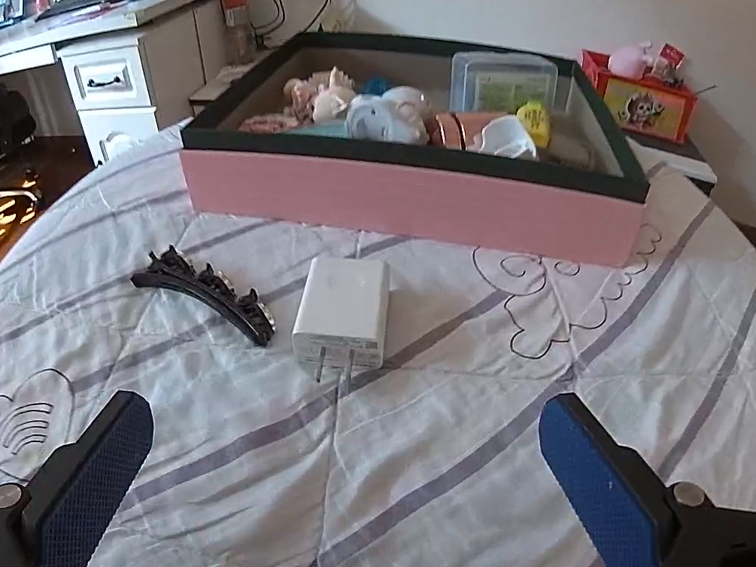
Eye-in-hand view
If this photo were mirrored left to right, would the black hair clip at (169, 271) end up on the left half?
no
Laying a cloth over one half of the frame, right or left, which half leaves the black hair clip covered?
left
